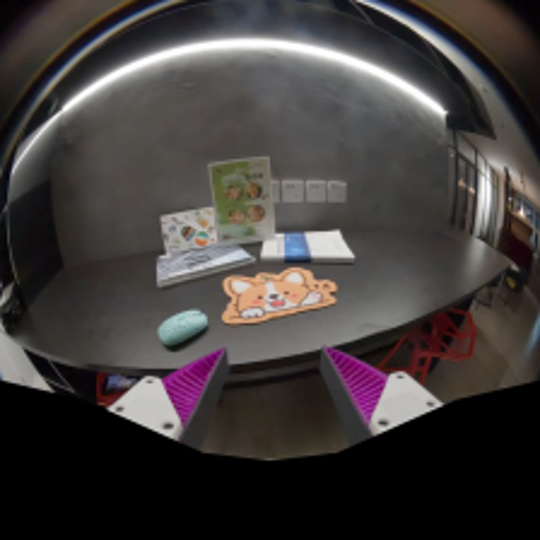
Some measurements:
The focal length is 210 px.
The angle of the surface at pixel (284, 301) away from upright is 90 degrees.
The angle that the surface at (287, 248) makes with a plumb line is 88 degrees.
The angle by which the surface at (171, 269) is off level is 1 degree.
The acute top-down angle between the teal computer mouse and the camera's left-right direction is 44 degrees.
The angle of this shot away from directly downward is 63 degrees.
